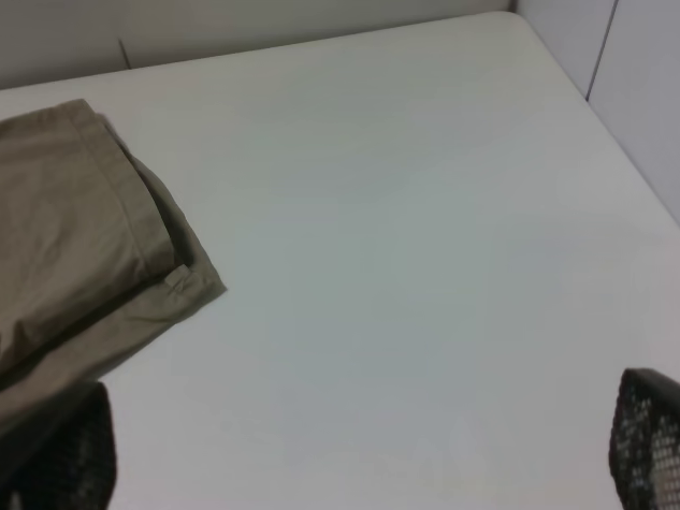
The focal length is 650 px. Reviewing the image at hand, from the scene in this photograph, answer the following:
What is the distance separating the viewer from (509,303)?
46.3cm

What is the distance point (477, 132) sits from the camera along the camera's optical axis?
1.929ft

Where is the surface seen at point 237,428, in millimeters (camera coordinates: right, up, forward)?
(-63, -108, 407)

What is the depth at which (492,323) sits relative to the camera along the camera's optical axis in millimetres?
452

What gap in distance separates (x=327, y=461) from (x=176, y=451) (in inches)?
3.60

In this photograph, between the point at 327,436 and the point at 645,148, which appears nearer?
the point at 327,436

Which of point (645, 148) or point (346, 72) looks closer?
point (645, 148)

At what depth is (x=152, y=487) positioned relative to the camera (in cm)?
38.4

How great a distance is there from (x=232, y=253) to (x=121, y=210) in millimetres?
99

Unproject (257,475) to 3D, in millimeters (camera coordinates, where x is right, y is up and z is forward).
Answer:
(-49, -130, 387)

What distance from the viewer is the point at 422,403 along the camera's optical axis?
414 mm

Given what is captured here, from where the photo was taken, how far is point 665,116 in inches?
19.81

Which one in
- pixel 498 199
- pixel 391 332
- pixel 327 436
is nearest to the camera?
pixel 327 436

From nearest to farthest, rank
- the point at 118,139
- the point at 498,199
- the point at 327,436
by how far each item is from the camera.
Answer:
1. the point at 327,436
2. the point at 498,199
3. the point at 118,139

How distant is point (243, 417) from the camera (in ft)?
1.351

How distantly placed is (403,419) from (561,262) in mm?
176

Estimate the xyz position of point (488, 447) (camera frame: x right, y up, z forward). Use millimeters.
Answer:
(89, -115, 394)

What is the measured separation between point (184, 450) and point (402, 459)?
0.132 metres

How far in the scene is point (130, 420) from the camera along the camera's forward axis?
1.354 feet

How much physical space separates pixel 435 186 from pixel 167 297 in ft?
0.767

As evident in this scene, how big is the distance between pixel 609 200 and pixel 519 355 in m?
0.174

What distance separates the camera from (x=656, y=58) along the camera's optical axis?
501mm

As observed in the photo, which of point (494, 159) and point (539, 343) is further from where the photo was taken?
point (494, 159)
